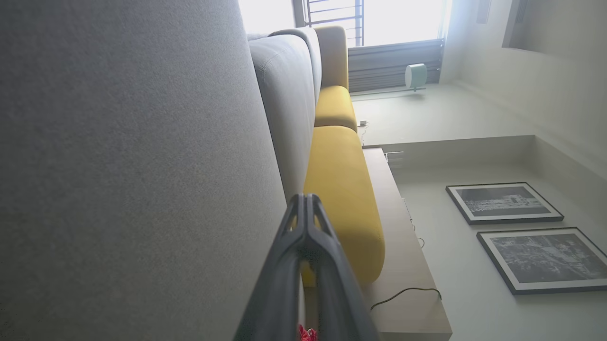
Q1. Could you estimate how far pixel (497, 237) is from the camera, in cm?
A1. Depth: 123.4 cm.

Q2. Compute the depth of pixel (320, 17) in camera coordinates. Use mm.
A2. Around 2707 mm.

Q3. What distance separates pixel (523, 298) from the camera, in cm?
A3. Estimated at 97.5 cm.

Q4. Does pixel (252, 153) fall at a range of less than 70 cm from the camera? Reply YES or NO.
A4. YES

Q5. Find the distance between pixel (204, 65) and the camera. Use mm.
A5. Pixel (204, 65) sits about 244 mm away.

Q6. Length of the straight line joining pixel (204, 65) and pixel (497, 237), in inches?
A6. They're about 64.1 in apart.

